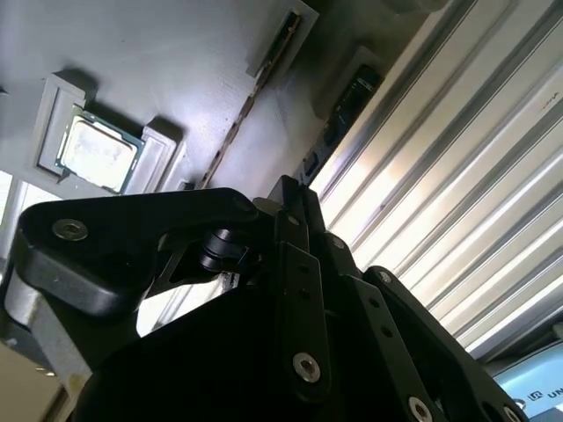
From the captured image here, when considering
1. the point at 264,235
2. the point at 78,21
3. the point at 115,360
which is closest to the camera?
the point at 115,360

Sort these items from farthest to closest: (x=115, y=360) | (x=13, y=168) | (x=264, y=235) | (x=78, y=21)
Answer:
(x=13, y=168) → (x=78, y=21) → (x=264, y=235) → (x=115, y=360)

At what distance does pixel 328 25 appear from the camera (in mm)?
158

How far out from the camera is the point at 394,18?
0.514 ft

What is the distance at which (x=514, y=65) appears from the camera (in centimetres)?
17.2

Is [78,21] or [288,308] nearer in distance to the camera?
[288,308]

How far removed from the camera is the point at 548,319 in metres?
0.257

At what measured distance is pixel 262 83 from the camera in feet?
0.535

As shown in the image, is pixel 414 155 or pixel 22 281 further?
pixel 414 155

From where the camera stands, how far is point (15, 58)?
16.5 cm

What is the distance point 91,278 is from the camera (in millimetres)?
65

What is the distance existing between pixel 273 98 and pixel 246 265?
9.7cm

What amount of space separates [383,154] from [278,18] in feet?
0.297

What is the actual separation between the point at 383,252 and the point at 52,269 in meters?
0.199

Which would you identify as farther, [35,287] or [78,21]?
[78,21]

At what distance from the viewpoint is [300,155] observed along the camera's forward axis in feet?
0.613

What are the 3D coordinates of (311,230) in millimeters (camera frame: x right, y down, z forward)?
(11, 7, 124)

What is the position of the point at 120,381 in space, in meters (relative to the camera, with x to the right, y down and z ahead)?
(-0.026, 0.028, 0.056)

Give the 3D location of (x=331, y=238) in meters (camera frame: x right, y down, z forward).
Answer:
(0.017, 0.010, 0.121)

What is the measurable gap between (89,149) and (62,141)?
0.047ft

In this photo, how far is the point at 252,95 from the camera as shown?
170mm

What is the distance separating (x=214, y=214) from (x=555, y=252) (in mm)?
241

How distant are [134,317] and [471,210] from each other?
20.6 cm
